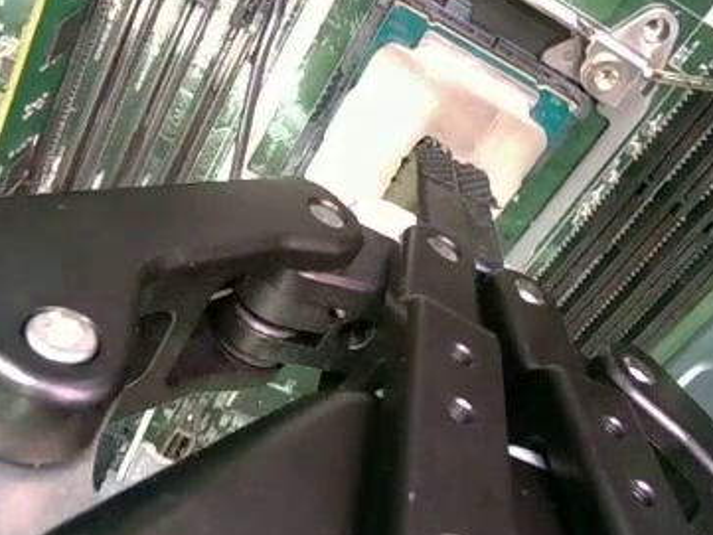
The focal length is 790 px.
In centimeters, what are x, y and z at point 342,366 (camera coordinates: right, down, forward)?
(-0.2, 1.4, 11.6)

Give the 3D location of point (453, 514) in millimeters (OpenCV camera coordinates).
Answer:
(8, 21, 67)

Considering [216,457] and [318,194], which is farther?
[318,194]

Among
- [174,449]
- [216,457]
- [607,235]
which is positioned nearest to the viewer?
[216,457]

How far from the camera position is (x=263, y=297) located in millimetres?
108

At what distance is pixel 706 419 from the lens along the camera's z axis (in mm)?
117

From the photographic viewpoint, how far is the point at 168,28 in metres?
0.16

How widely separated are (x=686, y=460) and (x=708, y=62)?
0.312 ft

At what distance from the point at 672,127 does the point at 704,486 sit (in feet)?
0.30

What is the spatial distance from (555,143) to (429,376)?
0.330ft

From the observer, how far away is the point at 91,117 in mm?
174

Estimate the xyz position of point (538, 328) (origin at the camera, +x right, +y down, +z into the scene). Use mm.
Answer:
(27, 9, 117)

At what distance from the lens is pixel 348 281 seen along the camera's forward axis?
0.364 ft

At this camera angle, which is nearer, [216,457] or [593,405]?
[216,457]

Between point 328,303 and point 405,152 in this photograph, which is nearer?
point 328,303

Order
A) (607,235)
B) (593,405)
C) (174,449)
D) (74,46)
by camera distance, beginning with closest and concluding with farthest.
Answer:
(593,405), (74,46), (607,235), (174,449)

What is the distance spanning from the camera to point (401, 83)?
162 mm

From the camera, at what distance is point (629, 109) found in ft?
0.55

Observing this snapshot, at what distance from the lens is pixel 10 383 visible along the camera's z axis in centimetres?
6.4

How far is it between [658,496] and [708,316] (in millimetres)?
129

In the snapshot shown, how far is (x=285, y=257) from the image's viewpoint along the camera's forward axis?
0.342 ft
